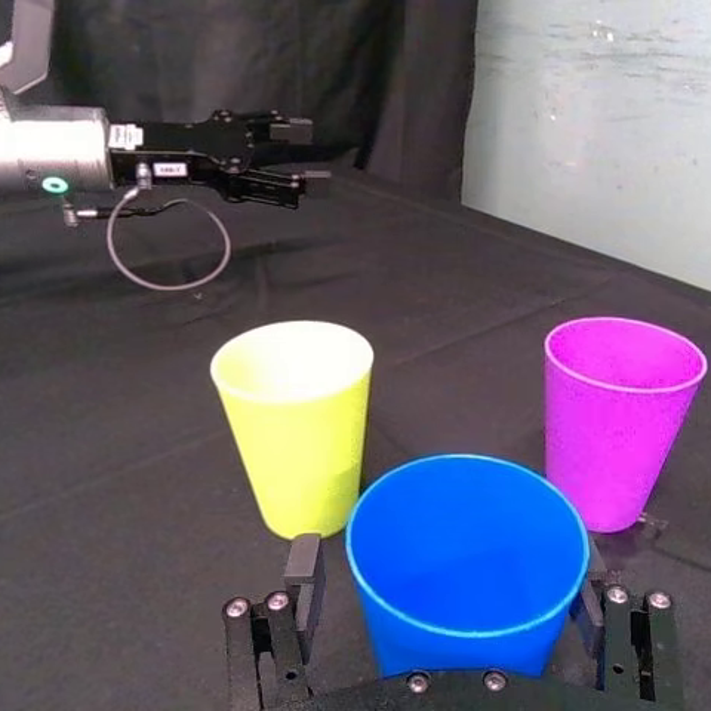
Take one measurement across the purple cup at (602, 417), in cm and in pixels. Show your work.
Actual span ≈ 5.3 cm
Edges: (546, 392), (670, 448)
Apparent span = √((670 − 546)² + (448 − 392)²) = 136 px
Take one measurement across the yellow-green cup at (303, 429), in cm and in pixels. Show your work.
Actual span ≈ 5.2 cm
Edges: (231, 429), (365, 429)
Apparent span = 365 − 231 = 134 px
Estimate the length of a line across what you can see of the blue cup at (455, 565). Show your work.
Actual span ≈ 6.8 cm
Edges: (351, 566), (587, 564)
Apparent span = √((587 − 351)² + (566 − 564)²) = 236 px
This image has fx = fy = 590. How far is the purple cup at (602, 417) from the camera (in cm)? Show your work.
Distance from the camera = focal length × actual span ÷ apparent span = 590 × 5.3 ÷ 136 = 23.0 cm
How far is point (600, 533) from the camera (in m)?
0.260
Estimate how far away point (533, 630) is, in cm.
15.3
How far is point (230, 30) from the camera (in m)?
0.770
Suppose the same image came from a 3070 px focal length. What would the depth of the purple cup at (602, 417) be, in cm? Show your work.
Distance from the camera = focal length × actual span ÷ apparent span = 3070 × 5.3 ÷ 136 = 119.6 cm
